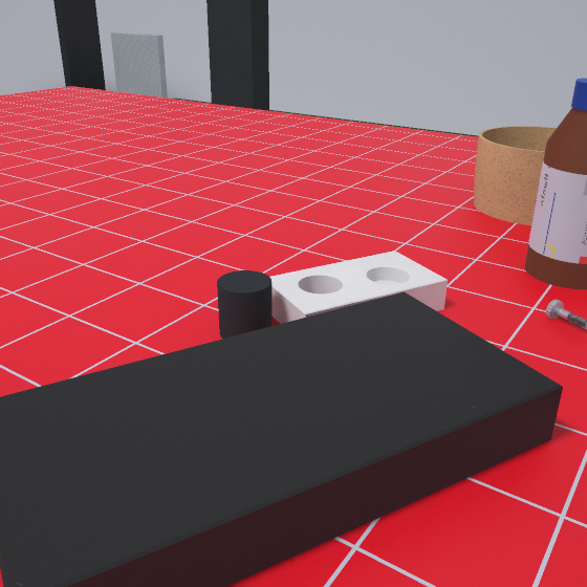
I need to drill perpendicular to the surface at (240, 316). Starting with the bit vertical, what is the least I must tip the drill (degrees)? 90
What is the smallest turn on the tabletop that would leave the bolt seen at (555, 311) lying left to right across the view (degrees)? 61
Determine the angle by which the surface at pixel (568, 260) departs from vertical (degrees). 1
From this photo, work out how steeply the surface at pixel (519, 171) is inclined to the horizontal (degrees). 89
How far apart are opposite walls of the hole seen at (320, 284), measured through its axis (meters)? 0.022
